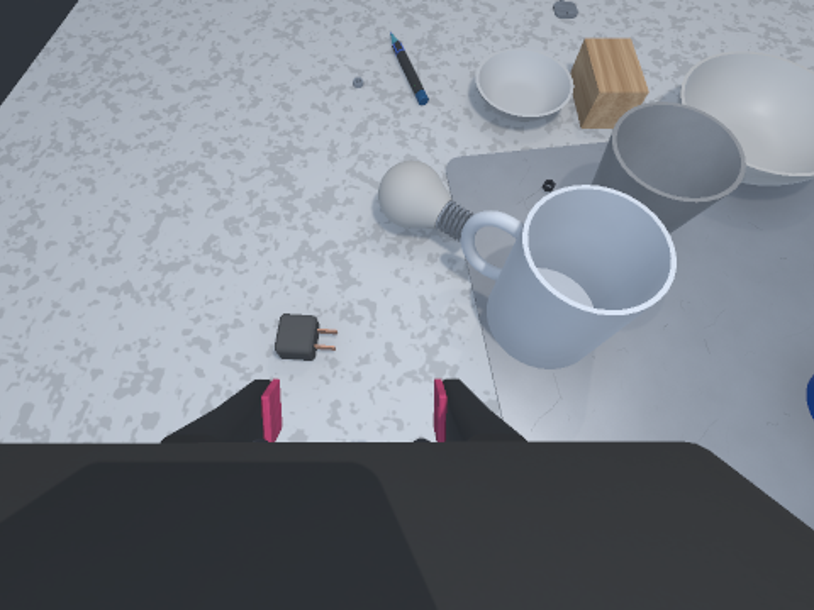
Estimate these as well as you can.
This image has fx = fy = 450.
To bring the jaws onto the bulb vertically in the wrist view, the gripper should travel 65 mm up.
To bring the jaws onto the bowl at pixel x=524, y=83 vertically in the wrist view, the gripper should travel 181 mm up.
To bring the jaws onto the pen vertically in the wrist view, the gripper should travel 192 mm up.
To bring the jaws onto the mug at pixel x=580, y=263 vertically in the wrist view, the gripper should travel 19 mm up.
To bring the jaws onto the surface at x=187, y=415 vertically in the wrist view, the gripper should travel 86 mm down.
